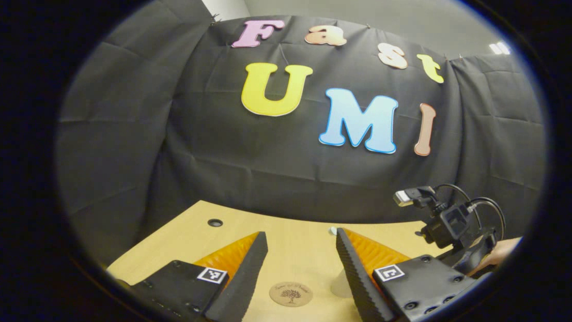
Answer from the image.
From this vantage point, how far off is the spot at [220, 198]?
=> 34.1 inches
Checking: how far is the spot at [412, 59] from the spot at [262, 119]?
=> 48.1 inches
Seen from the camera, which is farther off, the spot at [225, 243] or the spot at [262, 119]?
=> the spot at [262, 119]
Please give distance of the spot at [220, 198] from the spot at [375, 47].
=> 59.5 inches
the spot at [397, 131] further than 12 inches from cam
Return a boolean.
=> true
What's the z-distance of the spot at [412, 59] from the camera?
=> 28.4 inches
